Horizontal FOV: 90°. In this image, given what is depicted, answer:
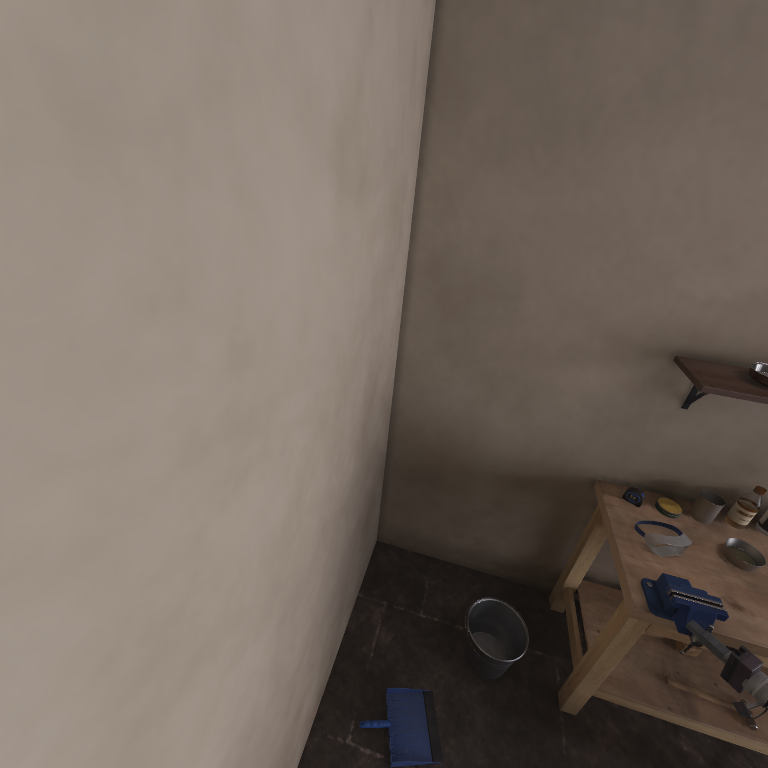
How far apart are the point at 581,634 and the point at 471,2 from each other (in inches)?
106.88

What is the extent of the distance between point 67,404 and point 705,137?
162.8cm

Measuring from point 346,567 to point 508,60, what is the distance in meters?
1.90

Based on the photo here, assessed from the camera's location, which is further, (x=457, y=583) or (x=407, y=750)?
(x=457, y=583)

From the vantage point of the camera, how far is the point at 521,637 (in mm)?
1794

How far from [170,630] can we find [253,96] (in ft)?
2.25

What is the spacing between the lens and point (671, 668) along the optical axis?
169.0cm

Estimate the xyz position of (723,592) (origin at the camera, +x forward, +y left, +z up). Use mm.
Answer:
(1326, -1174, -721)

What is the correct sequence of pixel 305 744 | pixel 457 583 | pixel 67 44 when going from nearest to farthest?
1. pixel 67 44
2. pixel 305 744
3. pixel 457 583

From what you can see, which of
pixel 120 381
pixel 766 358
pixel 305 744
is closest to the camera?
pixel 120 381

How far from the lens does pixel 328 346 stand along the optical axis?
871mm

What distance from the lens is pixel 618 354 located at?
1483 mm

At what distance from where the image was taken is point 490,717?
1687mm

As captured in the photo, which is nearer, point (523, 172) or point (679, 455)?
point (523, 172)

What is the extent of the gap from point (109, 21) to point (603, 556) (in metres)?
2.45

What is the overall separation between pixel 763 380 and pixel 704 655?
1365mm

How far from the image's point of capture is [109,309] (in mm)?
333

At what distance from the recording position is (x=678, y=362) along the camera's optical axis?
54.94 inches

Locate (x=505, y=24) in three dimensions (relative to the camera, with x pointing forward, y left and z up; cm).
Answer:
(112.6, -35.7, 105.5)

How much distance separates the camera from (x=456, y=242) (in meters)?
1.45

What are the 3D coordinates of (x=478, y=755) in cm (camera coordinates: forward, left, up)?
(157.5, -38.8, -152.6)

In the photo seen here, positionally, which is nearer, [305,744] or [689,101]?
[689,101]

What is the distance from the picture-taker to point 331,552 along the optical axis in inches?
51.59
